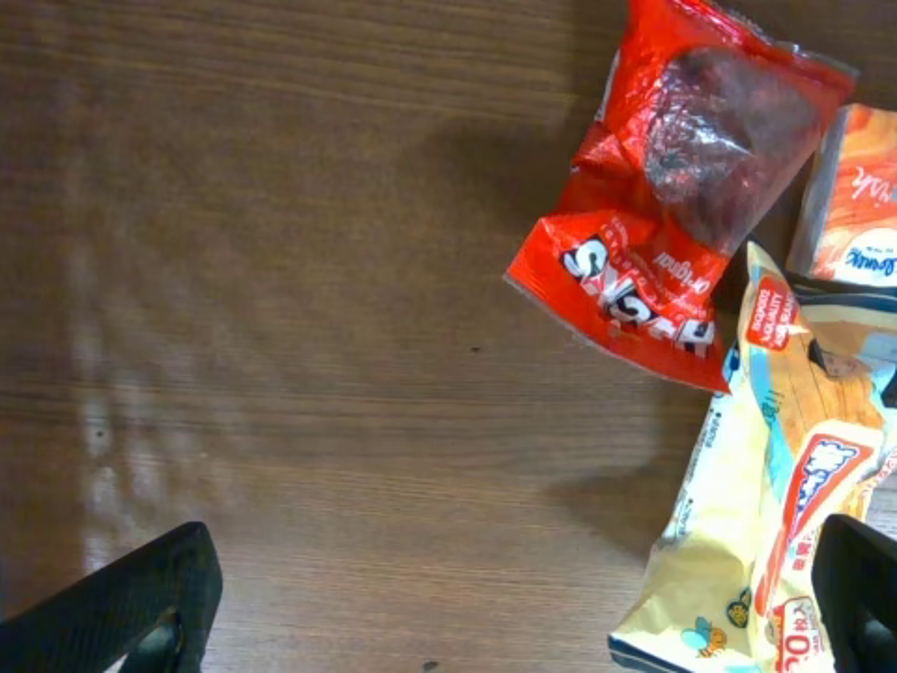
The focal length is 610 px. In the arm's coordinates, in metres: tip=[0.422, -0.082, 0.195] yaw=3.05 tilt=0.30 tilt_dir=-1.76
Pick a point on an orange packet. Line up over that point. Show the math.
Orange packet: pixel (886, 150)
Where the gripper would land: (508, 342)
Gap right in the image ≈ 0.157 m
Gap up in the image ≈ 0.087 m
Image right, in the arm's axes = (cos(yaw), sin(yaw)) = (cos(3.05), sin(3.05)) = (-0.996, 0.091)
Image up, in the arm's axes = (-sin(yaw), cos(yaw)) = (-0.091, -0.996)
Move = gap right × image right + gap up × image up = 0.157 × (-0.996, 0.091) + 0.087 × (-0.091, -0.996) = (-0.164, -0.072) m
Target = tip + move = (0.422, -0.082) + (-0.164, -0.072) = (0.258, -0.154) m
Length of the move = √((-0.164)² + (-0.072)²) = 0.179 m
Lined up before the move (within 0.02 m)? 0.179 ≥ 0.02, so no
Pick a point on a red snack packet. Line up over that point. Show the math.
Red snack packet: pixel (720, 103)
Where the gripper would land: (508, 342)
Gap right in the image ≈ 0.083 m
Gap up in the image ≈ 0.103 m
Image right, in the arm's axes = (cos(yaw), sin(yaw)) = (cos(3.05), sin(3.05)) = (-0.996, 0.091)
Image up, in the arm's axes = (-sin(yaw), cos(yaw)) = (-0.091, -0.996)
Move = gap right × image right + gap up × image up = 0.083 × (-0.996, 0.091) + 0.103 × (-0.091, -0.996) = (-0.092, -0.095) m
Target = tip + move = (0.422, -0.082) + (-0.092, -0.095) = (0.330, -0.177) m
Length of the move = √((-0.092)² + (-0.095)²) = 0.132 m
Lined up before the move (within 0.02 m)? 0.132 ≥ 0.02, so no
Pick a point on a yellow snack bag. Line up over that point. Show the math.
Yellow snack bag: pixel (849, 363)
Where the gripper would land: (508, 342)
Gap right in the image ≈ 0.135 m
Gap up in the image ≈ 0.001 m
Image right, in the arm's axes = (cos(yaw), sin(yaw)) = (cos(3.05), sin(3.05)) = (-0.996, 0.091)
Image up, in the arm's axes = (-sin(yaw), cos(yaw)) = (-0.091, -0.996)
Move = gap right × image right + gap up × image up = 0.135 × (-0.996, 0.091) + 0.001 × (-0.091, -0.996) = (-0.135, 0.011) m
Target = tip + move = (0.422, -0.082) + (-0.135, 0.011) = (0.287, -0.071) m
Length of the move = √((-0.135)² + 0.011²) = 0.135 m
Lined up before the move (within 0.02 m)? 0.135 ≥ 0.02, so no
